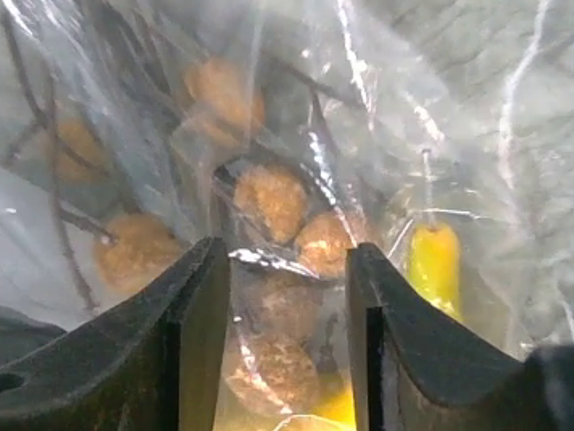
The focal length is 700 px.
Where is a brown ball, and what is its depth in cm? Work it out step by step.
Position in the image: (268, 365)
Opposite edges: (270, 334), (270, 415)
Span in pixels = 415 - 334 = 81 px
Physical span ≈ 2.1 cm
Distance = focal length * physical span / span in pixels = 700 * 2.1 / 81 = 18.1 cm
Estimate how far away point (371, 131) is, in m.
0.177
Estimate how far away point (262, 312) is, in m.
0.181
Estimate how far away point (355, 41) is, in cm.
17.3
